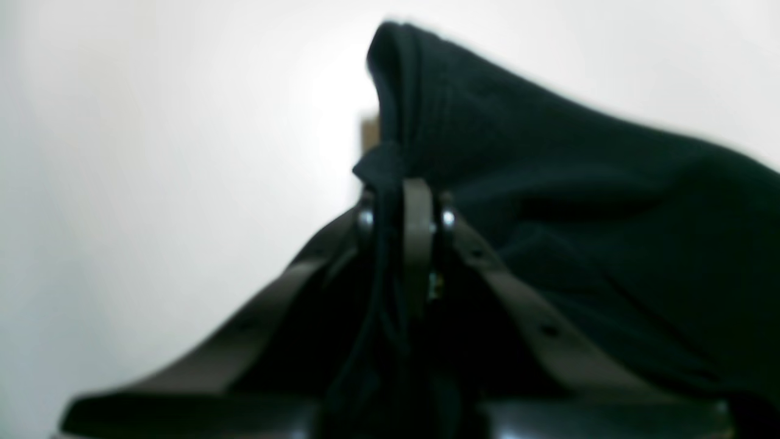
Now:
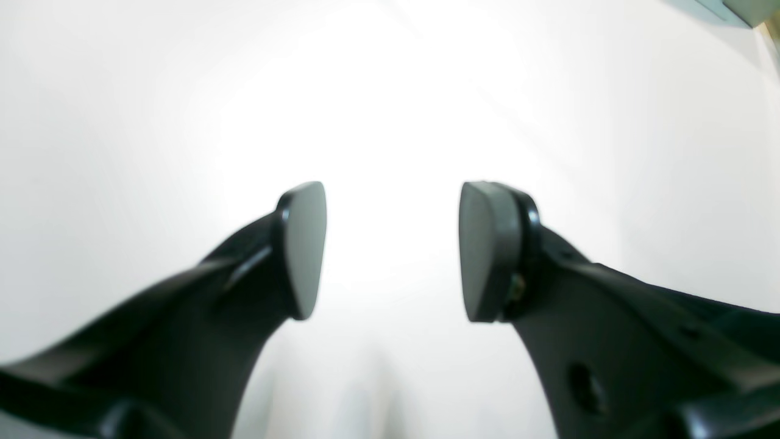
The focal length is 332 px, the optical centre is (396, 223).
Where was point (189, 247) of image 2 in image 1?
[320, 103]
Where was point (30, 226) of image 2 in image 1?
[168, 74]
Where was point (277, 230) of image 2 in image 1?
on the gripper
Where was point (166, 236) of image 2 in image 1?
[297, 90]
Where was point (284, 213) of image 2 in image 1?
moved
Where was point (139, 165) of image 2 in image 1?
[267, 16]
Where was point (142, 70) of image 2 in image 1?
out of view
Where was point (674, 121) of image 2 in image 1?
out of view
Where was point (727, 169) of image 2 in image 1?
out of view
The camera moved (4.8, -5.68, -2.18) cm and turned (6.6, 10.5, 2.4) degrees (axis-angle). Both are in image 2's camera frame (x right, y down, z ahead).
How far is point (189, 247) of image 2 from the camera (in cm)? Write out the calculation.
In image 1: (320, 103)
Lens distortion: small
With the camera's turn undone = (320, 103) rotated by (-6.6, -10.5, -2.4) degrees = (252, 143)
Shift in y = 143 - 247 = -104 px
Pixels from centre = 143 - 223 = -80 px
Depth = (focal length · move down - pixels from centre · move ahead) / shift = (332 · (-5.68) - (-80) · (-2.18)) / (-104) = (-1885.76 - 174.4) / (-104) = -2060.16 / (-104) = 19.8 cm
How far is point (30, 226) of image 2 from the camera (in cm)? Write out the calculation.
In image 1: (168, 74)
Lens distortion: too large to triangulate
Depth ≈ 18.1 cm
